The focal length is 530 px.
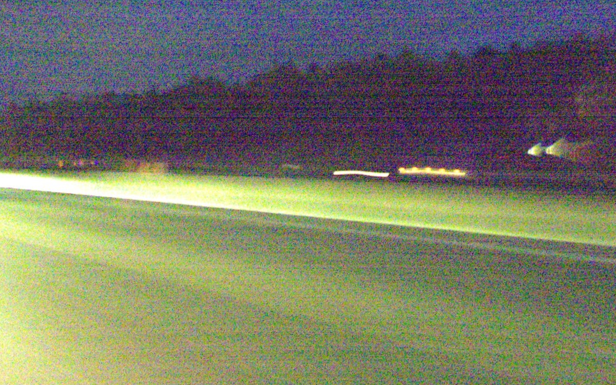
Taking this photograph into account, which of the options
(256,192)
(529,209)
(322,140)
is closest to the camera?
(529,209)

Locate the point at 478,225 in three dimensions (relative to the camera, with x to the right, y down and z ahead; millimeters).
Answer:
(2992, 544, 9404)

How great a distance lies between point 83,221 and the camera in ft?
38.1

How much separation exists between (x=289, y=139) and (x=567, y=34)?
2394 centimetres

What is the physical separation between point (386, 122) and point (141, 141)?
102ft

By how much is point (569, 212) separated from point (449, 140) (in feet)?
95.5

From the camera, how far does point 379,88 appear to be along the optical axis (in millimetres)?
41361

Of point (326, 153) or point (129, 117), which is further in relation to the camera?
point (129, 117)

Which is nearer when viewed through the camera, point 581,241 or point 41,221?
point 581,241

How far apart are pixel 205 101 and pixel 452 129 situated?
103 ft

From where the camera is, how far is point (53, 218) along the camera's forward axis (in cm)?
1230

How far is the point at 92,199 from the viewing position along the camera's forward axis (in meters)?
17.1

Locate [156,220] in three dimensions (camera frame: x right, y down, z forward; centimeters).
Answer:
(-335, 59, 1165)

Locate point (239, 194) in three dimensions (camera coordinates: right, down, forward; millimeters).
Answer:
(-1769, 36, 13595)

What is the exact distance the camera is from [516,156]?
3260cm

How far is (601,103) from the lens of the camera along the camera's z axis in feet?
99.2

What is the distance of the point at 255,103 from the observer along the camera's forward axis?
168ft

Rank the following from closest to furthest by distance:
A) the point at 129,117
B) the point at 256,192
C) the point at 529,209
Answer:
the point at 529,209
the point at 256,192
the point at 129,117

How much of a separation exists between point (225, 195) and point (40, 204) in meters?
6.11

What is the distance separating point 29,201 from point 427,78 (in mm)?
32694

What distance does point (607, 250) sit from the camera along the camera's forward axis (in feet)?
25.1

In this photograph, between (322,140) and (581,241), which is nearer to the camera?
(581,241)

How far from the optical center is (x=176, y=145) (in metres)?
56.6
